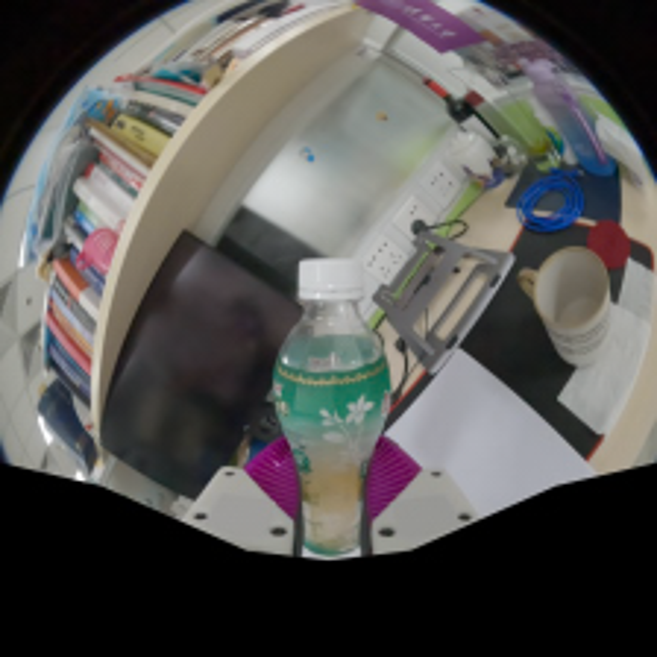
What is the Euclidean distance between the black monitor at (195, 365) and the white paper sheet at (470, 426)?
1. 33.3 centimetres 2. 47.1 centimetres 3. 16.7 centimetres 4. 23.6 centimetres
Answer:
2
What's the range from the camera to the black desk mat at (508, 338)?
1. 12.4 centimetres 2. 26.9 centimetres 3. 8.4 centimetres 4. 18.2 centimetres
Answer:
2
